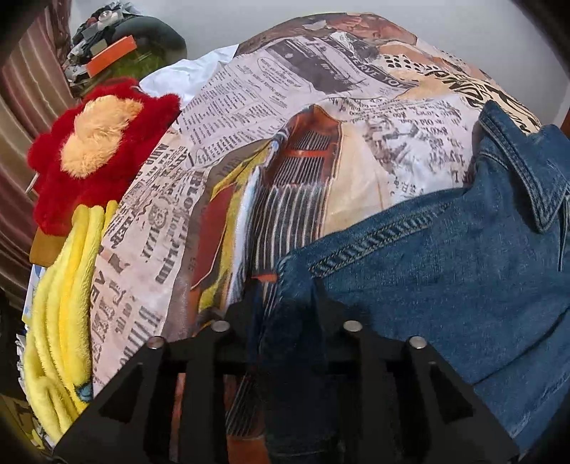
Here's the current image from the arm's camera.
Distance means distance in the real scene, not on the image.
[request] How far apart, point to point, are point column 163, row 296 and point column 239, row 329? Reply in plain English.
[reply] Around 2.6 inches.
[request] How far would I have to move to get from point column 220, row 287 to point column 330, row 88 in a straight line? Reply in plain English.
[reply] Around 10.4 inches, point to point.
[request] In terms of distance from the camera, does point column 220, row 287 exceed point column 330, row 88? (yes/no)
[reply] No.
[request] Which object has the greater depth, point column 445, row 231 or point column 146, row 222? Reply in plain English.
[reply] The farther one is point column 146, row 222.
